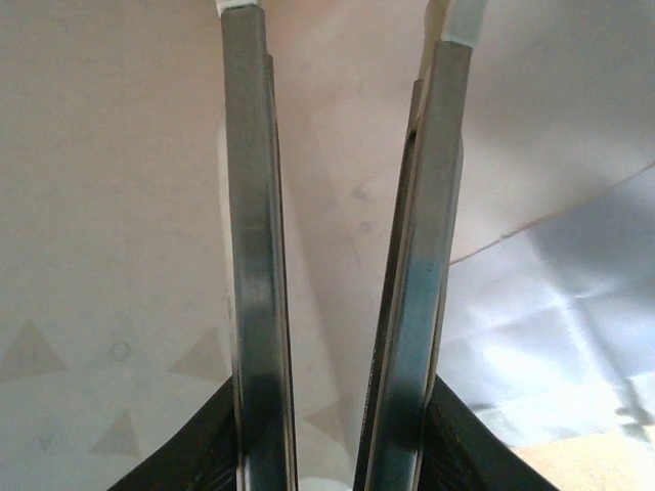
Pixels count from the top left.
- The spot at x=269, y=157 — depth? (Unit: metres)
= 0.079
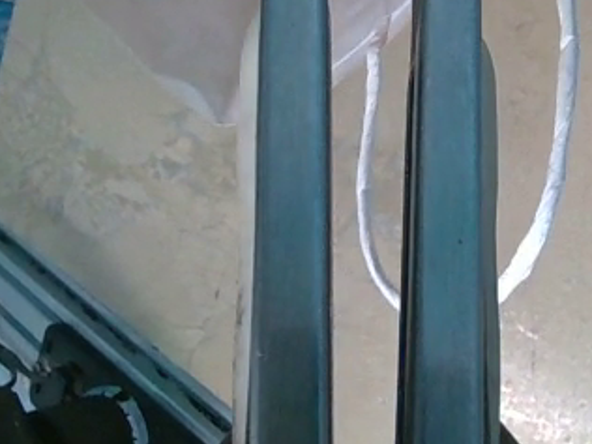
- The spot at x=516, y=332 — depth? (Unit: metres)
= 0.342
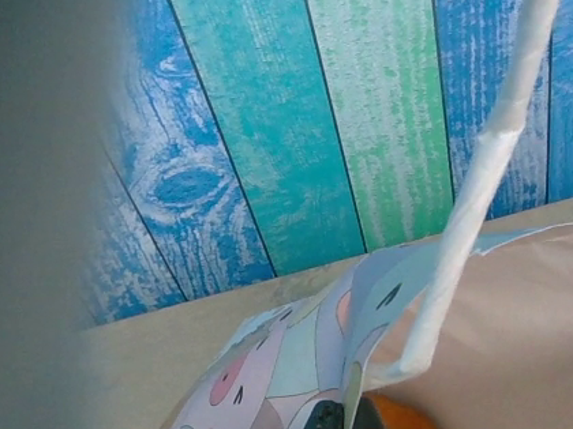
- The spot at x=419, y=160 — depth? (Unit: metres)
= 0.482
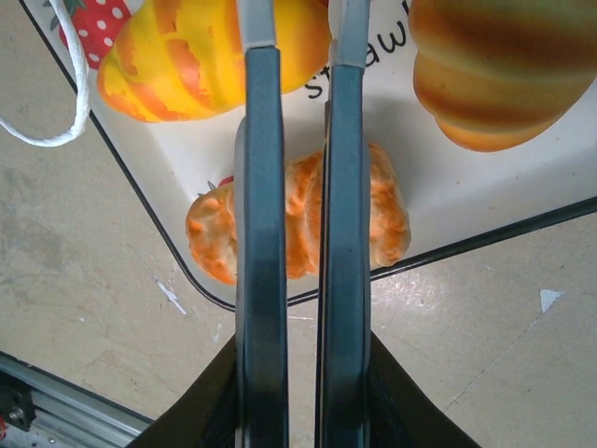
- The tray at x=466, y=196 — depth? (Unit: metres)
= 0.180
